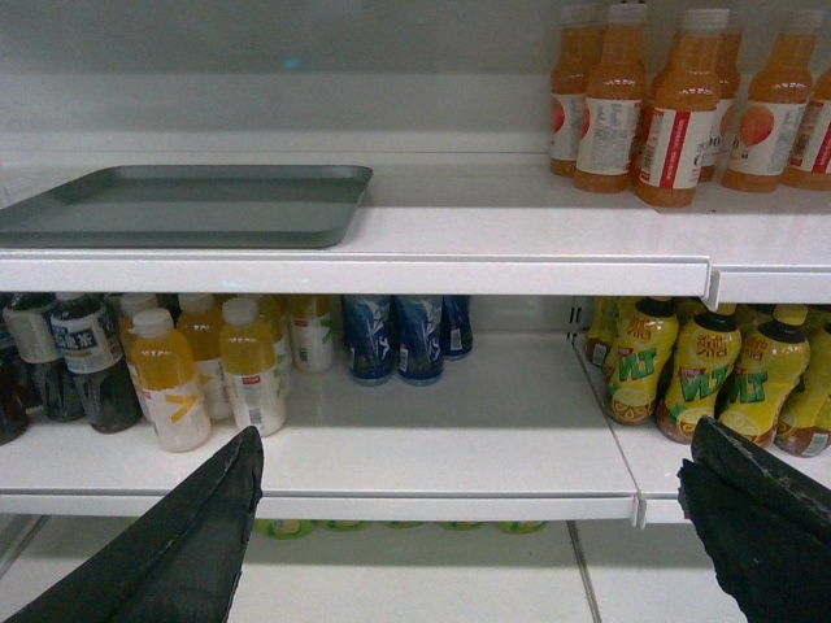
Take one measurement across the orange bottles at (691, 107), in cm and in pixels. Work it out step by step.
Physical size ≈ 6.7 cm
Edges: (651, 99), (715, 112)
Size in the image = √((715 - 651)² + (112 - 99)²) = 65 px
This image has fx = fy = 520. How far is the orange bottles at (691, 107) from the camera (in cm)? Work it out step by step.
Distance from the camera = focal length · physical size / size in the image = 520 · 6.7 / 65 = 53.6 cm
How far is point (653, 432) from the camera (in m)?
0.694
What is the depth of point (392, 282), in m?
0.460
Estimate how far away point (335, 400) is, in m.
0.754
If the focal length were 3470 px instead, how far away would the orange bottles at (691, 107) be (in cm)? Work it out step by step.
Distance from the camera = focal length · physical size / size in the image = 3470 · 6.7 / 65 = 357.7 cm
